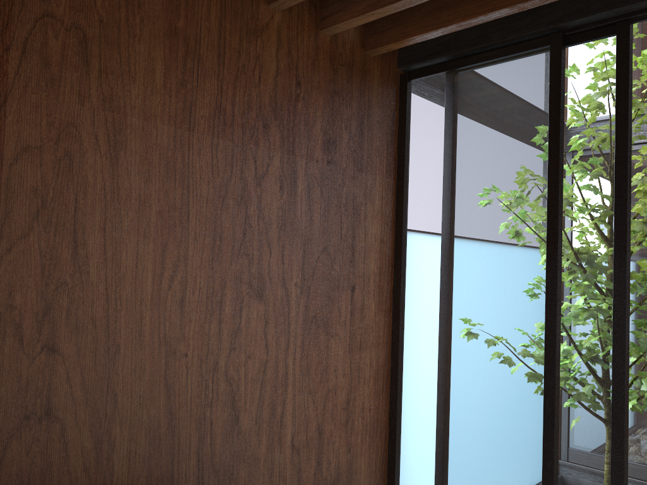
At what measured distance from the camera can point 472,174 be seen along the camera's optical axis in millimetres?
2401

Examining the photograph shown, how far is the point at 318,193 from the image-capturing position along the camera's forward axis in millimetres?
2270

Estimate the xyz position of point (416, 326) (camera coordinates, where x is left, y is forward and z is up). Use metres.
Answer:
(-0.38, 2.55, -0.37)

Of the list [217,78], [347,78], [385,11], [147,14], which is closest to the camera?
[147,14]

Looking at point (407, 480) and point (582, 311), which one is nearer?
point (582, 311)

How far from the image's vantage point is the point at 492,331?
230 centimetres

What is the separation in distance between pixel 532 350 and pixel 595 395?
264 millimetres

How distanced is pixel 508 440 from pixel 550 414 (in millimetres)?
222

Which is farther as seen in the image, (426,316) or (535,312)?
(426,316)

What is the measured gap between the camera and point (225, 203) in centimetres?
194

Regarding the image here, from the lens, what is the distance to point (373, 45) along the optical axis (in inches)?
96.5

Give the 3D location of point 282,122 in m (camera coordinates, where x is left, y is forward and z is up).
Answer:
(0.19, 2.13, 0.47)

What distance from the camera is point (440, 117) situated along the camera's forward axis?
8.30 feet

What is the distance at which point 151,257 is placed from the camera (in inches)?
68.2

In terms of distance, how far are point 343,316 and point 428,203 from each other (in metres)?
0.65

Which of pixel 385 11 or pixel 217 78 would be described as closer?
pixel 217 78

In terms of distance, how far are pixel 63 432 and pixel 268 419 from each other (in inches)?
29.3

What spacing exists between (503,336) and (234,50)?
1.51m

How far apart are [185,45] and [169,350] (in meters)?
0.99

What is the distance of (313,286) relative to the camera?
2.25 m

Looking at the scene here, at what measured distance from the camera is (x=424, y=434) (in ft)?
8.17

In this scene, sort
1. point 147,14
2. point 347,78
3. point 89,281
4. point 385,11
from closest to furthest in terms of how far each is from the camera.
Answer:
point 89,281, point 147,14, point 385,11, point 347,78

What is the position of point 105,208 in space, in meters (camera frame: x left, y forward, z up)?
(0.66, 1.63, 0.11)
